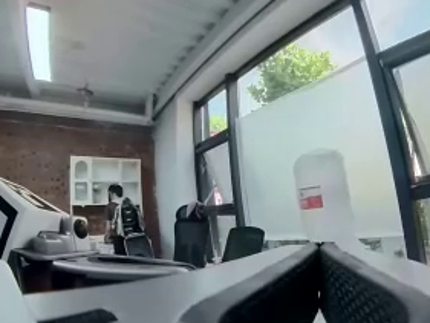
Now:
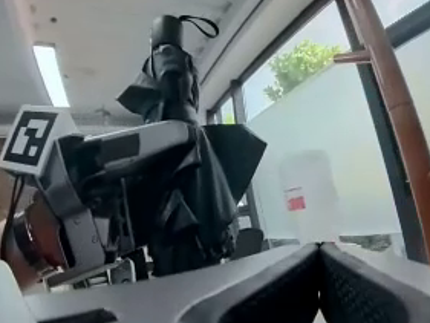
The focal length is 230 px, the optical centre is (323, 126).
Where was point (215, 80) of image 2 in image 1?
[210, 71]
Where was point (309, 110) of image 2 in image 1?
[314, 112]
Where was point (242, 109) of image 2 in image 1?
[235, 104]
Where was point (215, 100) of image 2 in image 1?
[205, 92]
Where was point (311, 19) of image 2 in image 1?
[323, 22]
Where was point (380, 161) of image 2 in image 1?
[385, 167]
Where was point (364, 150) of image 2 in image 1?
[370, 155]
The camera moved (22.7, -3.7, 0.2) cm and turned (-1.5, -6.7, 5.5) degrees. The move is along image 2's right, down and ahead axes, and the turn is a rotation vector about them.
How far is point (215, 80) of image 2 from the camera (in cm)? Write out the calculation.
Same point in image 1: (210, 71)
Lens distortion: too large to triangulate
Depth ≈ 248.3 cm
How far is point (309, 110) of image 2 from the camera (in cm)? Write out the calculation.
Same point in image 1: (314, 112)
Lens distortion: small
Corrected for the turn = (314, 112) rotated by (1.5, 6.7, -5.5) degrees = (339, 106)
Parallax in x = 339 - 309 = 30 px
Pixels from centre = 339 - 323 = 16 px
Depth = (focal length × move right - pixels from centre × move ahead) / parallax = (230 × 22.7 - 16 × 0.2) / 30 = (5221 - 3.2) / 30 = 5217.8 / 30 = 173.9 cm
